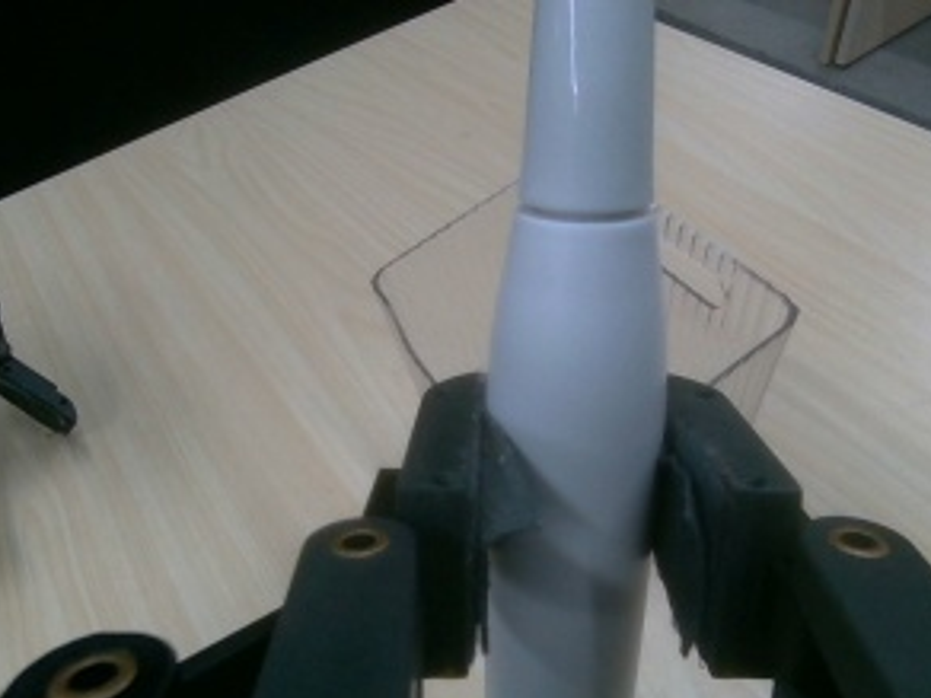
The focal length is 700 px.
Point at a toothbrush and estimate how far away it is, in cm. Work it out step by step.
Position in the image: (575, 377)
Endpoints: (489, 381), (664, 383)
Size in pixels = √((664 − 489)² + (383 − 381)²) = 175 px
Physical size ≈ 2.2 cm
Depth = focal length × physical size / size in pixels = 700 × 2.2 / 175 = 8.8 cm
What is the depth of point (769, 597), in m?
0.07
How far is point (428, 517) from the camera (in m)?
0.07
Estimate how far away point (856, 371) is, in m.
0.32
